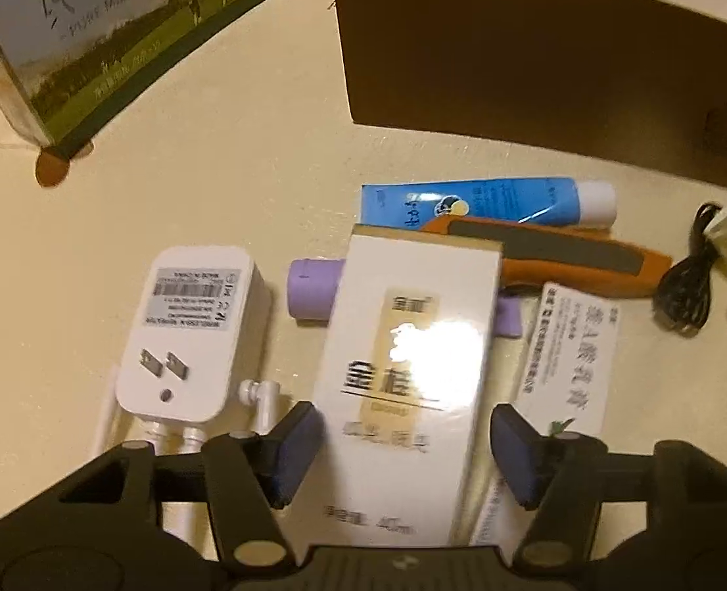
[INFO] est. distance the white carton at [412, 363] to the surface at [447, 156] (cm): 17.4
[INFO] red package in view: no
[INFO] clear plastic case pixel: no clear plastic case in view
